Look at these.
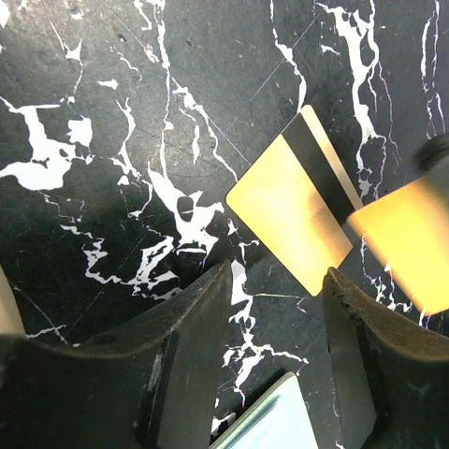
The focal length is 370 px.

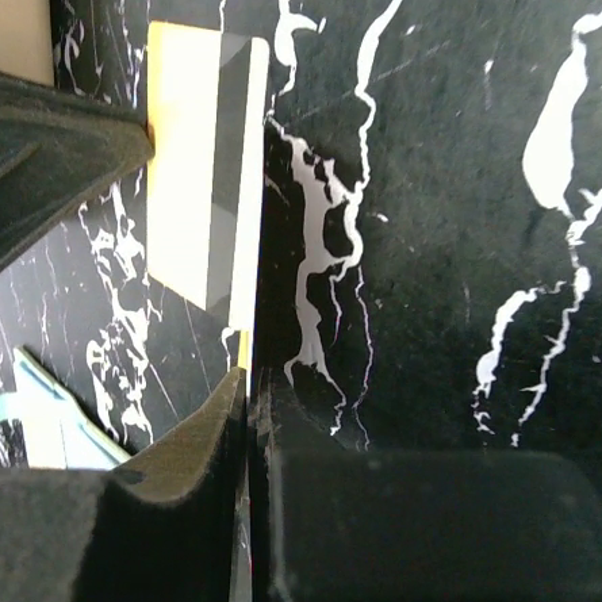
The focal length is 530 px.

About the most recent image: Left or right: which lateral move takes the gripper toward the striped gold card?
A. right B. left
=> B.
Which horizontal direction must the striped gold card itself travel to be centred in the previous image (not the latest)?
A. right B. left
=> B.
